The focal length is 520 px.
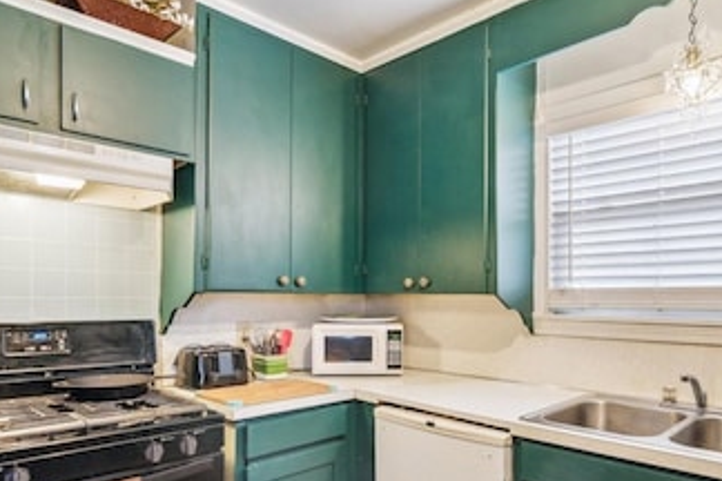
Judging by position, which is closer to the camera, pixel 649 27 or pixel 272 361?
pixel 649 27

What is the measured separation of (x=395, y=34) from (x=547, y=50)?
819 mm

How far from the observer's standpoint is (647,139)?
1.92 m

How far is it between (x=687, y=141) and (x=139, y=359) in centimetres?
225

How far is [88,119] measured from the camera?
193cm

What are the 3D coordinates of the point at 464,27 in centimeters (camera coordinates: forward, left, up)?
(237, -48, 91)

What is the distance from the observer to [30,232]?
209 centimetres

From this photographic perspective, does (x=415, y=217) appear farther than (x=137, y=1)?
Yes

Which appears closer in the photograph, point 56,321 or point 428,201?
point 56,321

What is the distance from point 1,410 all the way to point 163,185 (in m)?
0.89

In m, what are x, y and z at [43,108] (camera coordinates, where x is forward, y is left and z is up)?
(1.85, 0.98, 0.39)

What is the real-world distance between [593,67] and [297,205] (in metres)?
1.41

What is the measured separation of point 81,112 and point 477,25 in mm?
1560

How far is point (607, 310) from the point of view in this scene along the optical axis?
2.00 meters

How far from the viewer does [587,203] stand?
209 cm

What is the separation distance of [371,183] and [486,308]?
34.9 inches

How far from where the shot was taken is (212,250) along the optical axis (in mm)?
2257

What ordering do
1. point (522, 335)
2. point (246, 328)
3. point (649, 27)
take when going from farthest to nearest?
1. point (246, 328)
2. point (522, 335)
3. point (649, 27)

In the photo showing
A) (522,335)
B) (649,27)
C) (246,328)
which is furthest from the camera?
(246,328)

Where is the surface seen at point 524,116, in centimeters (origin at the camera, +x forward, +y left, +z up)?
(227, -73, 52)

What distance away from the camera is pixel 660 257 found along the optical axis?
1848mm

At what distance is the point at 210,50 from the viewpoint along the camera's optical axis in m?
2.32

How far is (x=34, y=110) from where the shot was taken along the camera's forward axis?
6.03 ft
